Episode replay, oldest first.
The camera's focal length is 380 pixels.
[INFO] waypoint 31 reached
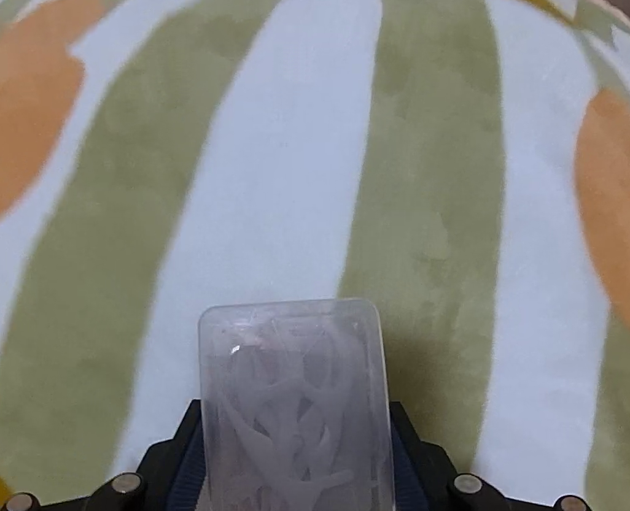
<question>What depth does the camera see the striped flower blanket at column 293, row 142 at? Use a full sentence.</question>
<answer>The striped flower blanket at column 293, row 142 has a depth from the camera of 17.0 cm.</answer>
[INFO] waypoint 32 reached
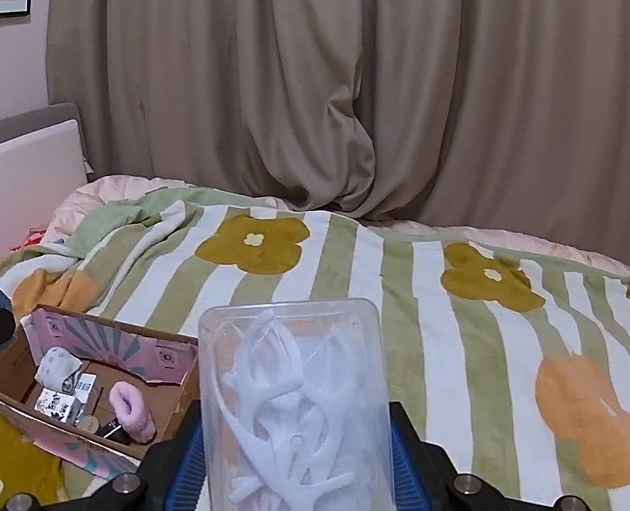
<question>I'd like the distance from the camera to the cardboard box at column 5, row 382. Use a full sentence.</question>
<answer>Seen from the camera, the cardboard box at column 5, row 382 lies at a depth of 38.6 cm.</answer>
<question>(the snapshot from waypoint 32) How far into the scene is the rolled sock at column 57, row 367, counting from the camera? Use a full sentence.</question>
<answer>The rolled sock at column 57, row 367 is at a depth of 40.9 cm.</answer>
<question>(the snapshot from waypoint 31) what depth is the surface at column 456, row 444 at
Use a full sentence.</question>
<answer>Judging by eye, the surface at column 456, row 444 is 12.9 cm from the camera.</answer>
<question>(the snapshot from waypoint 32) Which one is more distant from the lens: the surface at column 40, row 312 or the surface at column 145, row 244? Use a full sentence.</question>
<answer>For the surface at column 40, row 312 versus the surface at column 145, row 244, the deeper object is the surface at column 145, row 244.</answer>
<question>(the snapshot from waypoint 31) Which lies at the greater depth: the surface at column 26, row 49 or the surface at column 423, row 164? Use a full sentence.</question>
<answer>Of the pair the surface at column 26, row 49 and the surface at column 423, row 164, the one farther out is the surface at column 26, row 49.</answer>
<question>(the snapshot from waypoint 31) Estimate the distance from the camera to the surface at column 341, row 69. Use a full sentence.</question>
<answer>The distance between the lens and the surface at column 341, row 69 is 18.8 cm.</answer>
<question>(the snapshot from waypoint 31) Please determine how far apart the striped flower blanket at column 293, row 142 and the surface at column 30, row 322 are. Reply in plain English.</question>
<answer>Straight-line distance, the striped flower blanket at column 293, row 142 to the surface at column 30, row 322: 14.5 cm.</answer>
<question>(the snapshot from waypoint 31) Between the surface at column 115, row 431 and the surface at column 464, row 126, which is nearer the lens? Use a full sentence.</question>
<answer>Of the surface at column 464, row 126 and the surface at column 115, row 431, nearest the camera position is the surface at column 115, row 431.</answer>
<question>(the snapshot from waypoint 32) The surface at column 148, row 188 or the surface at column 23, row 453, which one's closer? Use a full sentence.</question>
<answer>Of the surface at column 148, row 188 and the surface at column 23, row 453, the one nearer the lens is the surface at column 23, row 453.</answer>
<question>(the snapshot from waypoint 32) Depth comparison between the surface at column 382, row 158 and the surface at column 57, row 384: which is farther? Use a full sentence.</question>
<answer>Of the surface at column 382, row 158 and the surface at column 57, row 384, the camera is farther from the surface at column 382, row 158.</answer>
